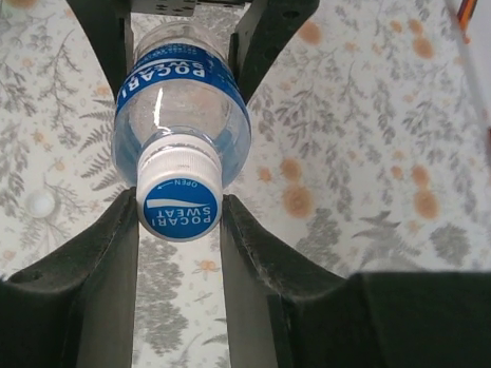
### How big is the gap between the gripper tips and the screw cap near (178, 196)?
17 millimeters

